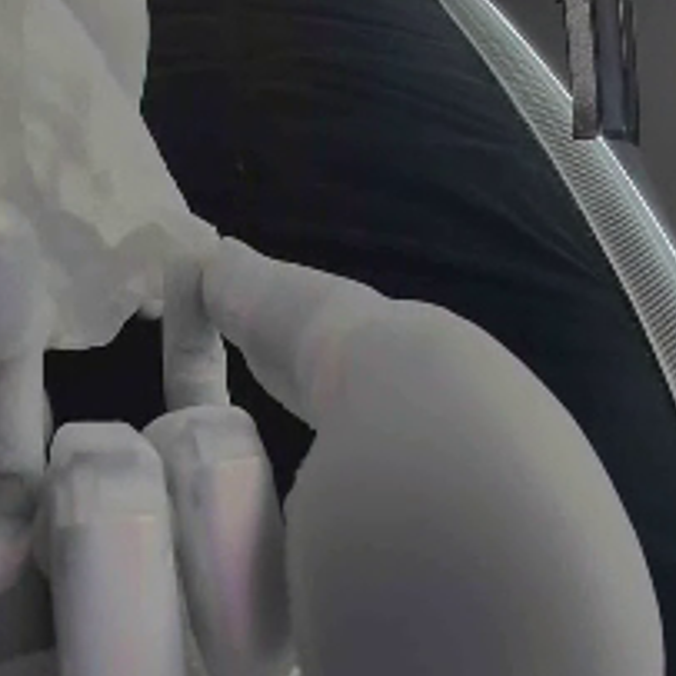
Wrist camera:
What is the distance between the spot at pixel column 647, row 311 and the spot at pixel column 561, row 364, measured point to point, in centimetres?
approx 49.3 centimetres
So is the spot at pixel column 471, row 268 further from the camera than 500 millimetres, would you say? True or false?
true
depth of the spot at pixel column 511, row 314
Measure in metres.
1.220 metres, roughly.
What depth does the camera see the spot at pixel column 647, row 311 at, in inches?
Roughly 53.5 inches from the viewpoint.
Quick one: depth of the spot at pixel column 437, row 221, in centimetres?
130.7 centimetres or so.
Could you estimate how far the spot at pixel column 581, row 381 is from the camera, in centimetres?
The spot at pixel column 581, row 381 sits about 118.7 centimetres away.
